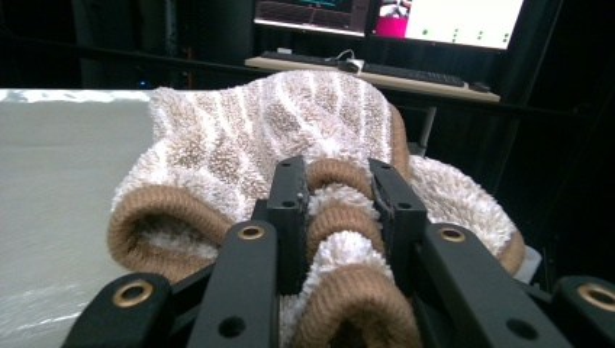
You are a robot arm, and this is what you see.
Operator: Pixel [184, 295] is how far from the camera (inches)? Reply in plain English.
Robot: 2.7 in or so.
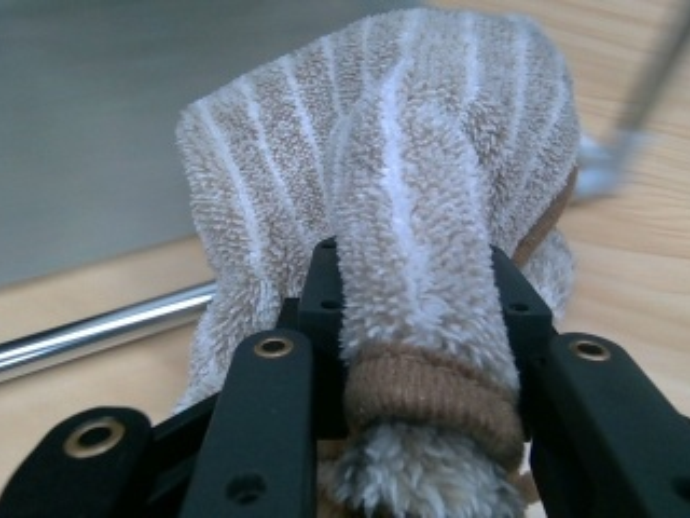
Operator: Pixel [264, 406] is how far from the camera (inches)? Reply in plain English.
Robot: 2.4 in or so.
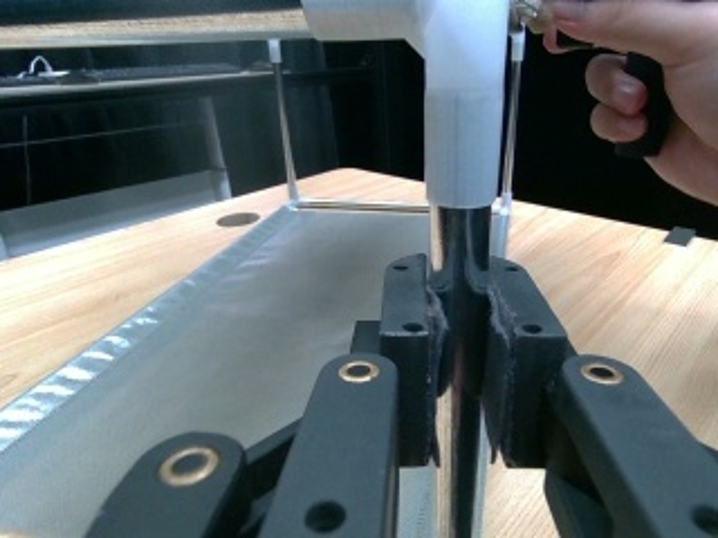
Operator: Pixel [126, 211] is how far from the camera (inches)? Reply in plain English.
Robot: 70.8 in or so.
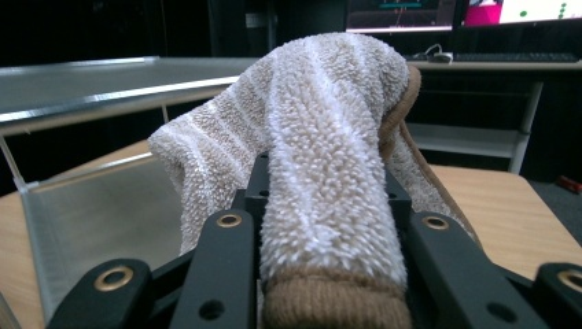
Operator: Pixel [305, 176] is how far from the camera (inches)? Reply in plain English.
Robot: 3.0 in or so.
